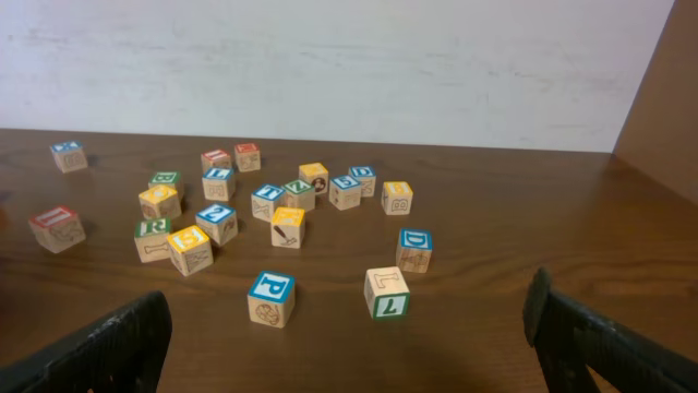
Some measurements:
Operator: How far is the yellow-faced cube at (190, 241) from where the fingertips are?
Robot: 26.6 cm.
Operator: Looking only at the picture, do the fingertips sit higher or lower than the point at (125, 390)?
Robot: Higher.
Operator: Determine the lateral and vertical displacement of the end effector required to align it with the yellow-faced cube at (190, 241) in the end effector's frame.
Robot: Left 14.2 cm; down 10.1 cm.
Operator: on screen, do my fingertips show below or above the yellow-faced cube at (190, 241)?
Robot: Below.
